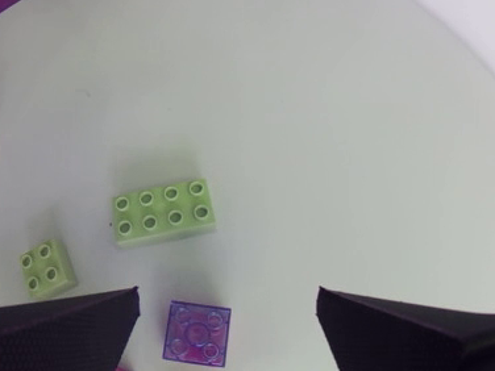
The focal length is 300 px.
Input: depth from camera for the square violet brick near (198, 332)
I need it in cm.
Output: 14.0 centimetres
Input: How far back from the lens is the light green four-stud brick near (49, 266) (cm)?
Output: 16.4 centimetres
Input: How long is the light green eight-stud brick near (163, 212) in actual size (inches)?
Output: 2.5 inches
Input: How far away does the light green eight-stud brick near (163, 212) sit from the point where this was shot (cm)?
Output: 18.1 centimetres
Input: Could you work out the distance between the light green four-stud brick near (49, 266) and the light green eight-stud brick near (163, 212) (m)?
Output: 0.084 metres
